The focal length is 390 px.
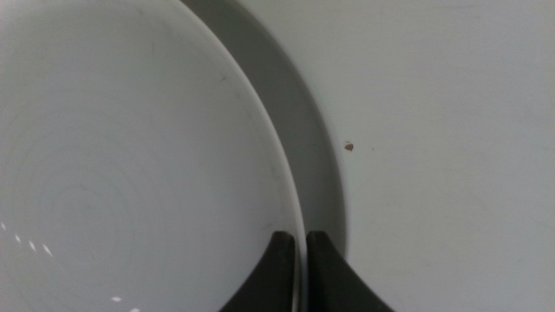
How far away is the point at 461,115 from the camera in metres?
0.14

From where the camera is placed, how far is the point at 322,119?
0.499ft

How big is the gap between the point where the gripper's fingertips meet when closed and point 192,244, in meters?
0.04

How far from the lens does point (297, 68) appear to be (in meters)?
0.15

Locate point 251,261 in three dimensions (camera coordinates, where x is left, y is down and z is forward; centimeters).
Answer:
(0.6, 2.5, 9.4)

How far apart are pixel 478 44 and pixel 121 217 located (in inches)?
5.40

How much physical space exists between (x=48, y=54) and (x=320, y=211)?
0.11 m

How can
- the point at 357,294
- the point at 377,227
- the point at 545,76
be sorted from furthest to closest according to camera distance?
the point at 377,227, the point at 545,76, the point at 357,294

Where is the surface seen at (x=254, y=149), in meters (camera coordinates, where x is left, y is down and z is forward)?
(0.008, -0.002, 0.131)

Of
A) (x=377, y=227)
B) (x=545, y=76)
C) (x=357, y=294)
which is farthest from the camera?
(x=377, y=227)

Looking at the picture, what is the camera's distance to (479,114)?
0.14m

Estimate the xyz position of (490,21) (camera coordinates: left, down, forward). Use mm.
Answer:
(-71, -45, 132)

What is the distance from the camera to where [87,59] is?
130mm

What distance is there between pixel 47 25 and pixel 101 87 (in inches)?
1.04

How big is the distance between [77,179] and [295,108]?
0.271ft

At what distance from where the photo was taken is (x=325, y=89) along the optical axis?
0.15 m

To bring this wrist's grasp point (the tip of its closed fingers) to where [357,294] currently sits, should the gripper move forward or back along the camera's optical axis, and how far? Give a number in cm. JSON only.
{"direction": "back", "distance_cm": 3.5}

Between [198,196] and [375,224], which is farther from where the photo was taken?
[375,224]

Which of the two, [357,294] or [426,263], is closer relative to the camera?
[357,294]

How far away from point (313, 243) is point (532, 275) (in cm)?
8.7

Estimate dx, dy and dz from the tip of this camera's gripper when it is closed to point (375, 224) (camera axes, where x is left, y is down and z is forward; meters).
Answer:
(-0.031, -0.005, 0.034)

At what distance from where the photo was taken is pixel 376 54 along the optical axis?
5.69 inches

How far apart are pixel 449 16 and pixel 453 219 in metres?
0.07

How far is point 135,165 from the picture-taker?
5.28 inches

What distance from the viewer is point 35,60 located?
0.13 meters

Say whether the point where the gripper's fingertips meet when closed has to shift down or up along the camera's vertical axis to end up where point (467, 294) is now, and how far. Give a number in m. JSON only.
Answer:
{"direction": "down", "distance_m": 0.020}

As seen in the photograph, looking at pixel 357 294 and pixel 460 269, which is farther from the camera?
pixel 460 269
